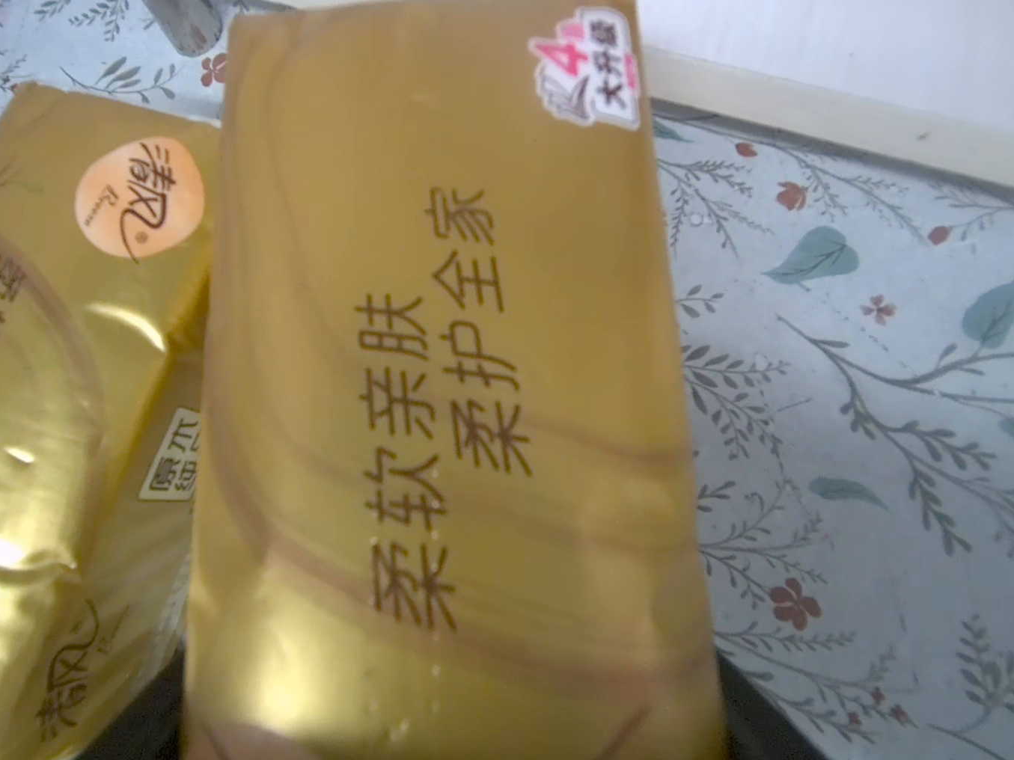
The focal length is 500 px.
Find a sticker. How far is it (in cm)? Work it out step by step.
Pixel: (590, 86)
Endpoints: (535, 80), (637, 64)
Apparent size = √((637 − 535)² + (80 − 64)²) = 103 px
Physical size ≈ 1.8 cm
Depth = focal length × physical size ÷ apparent size = 500 × 1.8 ÷ 103 = 8.7 cm
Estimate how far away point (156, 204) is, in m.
0.13
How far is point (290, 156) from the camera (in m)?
0.08
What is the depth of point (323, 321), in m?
0.07
